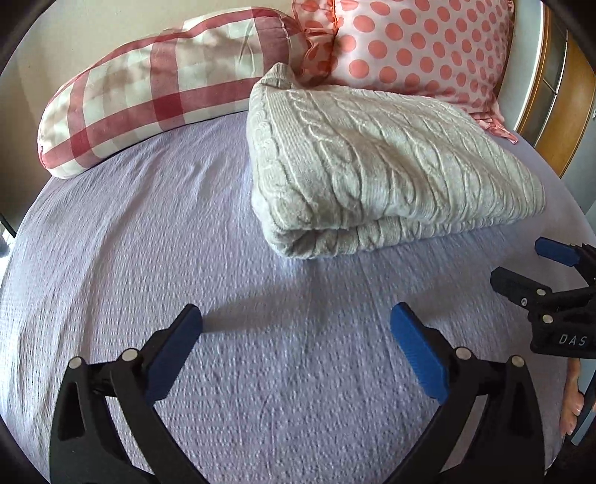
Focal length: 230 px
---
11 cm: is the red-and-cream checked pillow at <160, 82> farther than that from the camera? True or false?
True.

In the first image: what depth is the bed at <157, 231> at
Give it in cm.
Approx. 14.6 cm.

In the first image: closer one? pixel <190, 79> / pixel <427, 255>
Pixel <427, 255>.

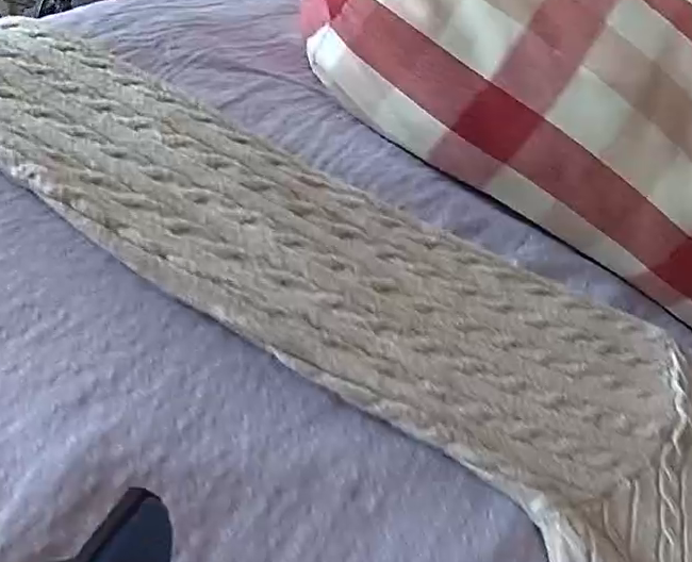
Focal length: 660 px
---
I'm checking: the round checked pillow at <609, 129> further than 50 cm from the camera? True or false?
False.

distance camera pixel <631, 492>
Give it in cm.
Approx. 23.2 cm.

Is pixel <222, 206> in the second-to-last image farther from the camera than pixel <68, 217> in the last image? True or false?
False.

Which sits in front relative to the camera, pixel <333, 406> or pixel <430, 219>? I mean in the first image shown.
Pixel <333, 406>.

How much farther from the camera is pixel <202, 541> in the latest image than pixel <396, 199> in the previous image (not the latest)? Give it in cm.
6.5 cm.

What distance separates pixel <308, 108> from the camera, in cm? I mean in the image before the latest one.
Approx. 12.0 cm.

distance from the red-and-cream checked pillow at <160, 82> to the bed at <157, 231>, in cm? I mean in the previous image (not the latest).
Approx. 17.7 cm.

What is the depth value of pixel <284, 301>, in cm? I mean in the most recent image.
Approx. 23.1 cm.

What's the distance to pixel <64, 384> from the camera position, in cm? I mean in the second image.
Approx. 17.5 cm.

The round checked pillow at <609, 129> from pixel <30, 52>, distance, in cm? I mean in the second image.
Approx. 27.4 cm.

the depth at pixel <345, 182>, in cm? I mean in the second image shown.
Approx. 29.8 cm.

